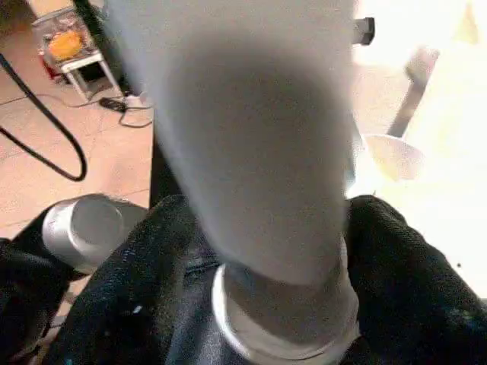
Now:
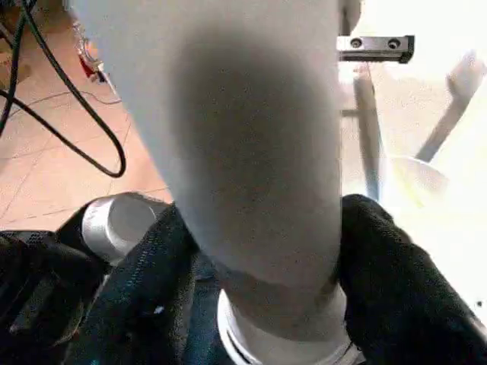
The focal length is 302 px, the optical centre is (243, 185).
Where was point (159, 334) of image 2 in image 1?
on the gripper
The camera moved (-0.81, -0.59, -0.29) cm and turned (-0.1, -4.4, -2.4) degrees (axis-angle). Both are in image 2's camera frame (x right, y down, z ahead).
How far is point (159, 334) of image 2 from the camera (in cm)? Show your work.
Match in image 1: it moves with the camera, so can't triangulate
Depth ≈ 6.4 cm
